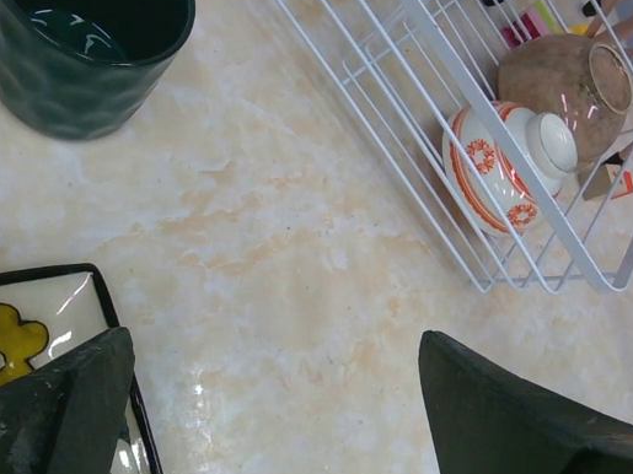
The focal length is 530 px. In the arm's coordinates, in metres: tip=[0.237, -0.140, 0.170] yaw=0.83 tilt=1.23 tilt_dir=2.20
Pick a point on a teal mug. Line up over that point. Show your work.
Teal mug: pixel (84, 37)
Spot straight below the gripper: (122, 391)
Error right in the picture ~ -0.044 m
Error up in the picture ~ 0.195 m
Picture right, in the arm's axes = (cos(yaw), sin(yaw)) = (cos(0.83), sin(0.83)) = (0.675, 0.738)
Picture up, in the arm's axes = (-sin(yaw), cos(yaw)) = (-0.738, 0.675)
Move = error right * picture right + error up * picture up = -0.044 * (0.675, 0.738) + 0.195 * (-0.738, 0.675) = (-0.174, 0.099) m
Goal = tip + move = (0.237, -0.140) + (-0.174, 0.099) = (0.063, -0.041) m
Distance to move = sqrt((-0.174)**2 + 0.099**2) = 0.200 m
Lined up before the move (within 0.02 m)? 0.200 >= 0.02, so no
